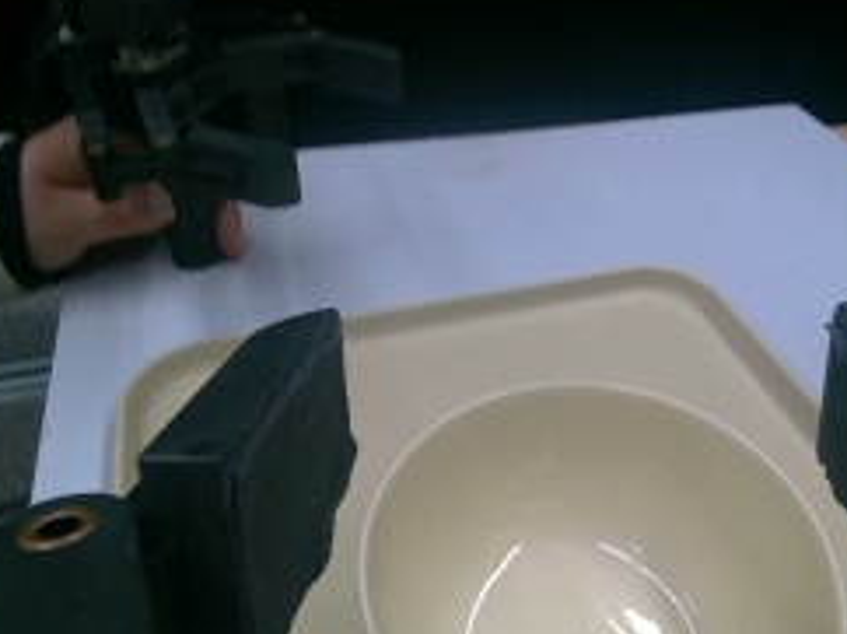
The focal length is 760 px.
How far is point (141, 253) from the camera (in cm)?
39.0
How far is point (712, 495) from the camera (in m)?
0.235
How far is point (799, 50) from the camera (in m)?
1.201
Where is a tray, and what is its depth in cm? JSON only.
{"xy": [631, 327], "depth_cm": 36.4}
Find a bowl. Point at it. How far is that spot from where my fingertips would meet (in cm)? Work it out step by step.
Where the fingertips would meet: pixel (580, 355), depth ≈ 11.2 cm
Bowl: pixel (600, 579), depth ≈ 25.7 cm
Forward = object depth - fingertip depth = 25.7 - 11.2 = 14.5 cm
Right of the fingertips ≈ 1.8 cm
Down from the fingertips ≈ 8.4 cm
Straight-line distance = √(forward² + right² + down²) = √(14.5² + 1.8² + 8.4²) = 16.9 cm
